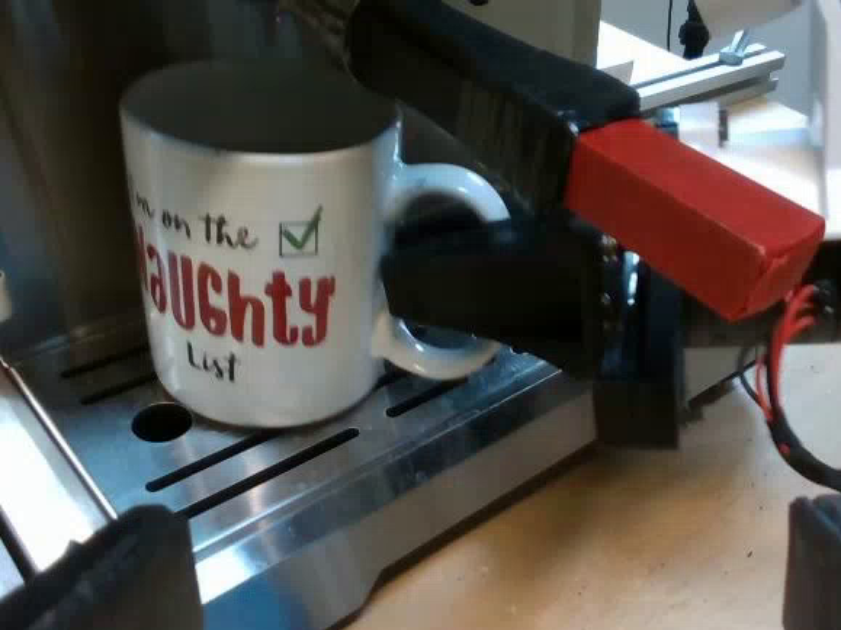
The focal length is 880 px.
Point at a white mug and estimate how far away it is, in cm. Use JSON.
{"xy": [262, 247], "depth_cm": 24.9}
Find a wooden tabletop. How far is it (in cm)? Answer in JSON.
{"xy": [610, 581], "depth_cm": 32.8}
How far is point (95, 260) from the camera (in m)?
0.30
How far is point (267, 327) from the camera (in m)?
0.27
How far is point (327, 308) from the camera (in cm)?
26.8
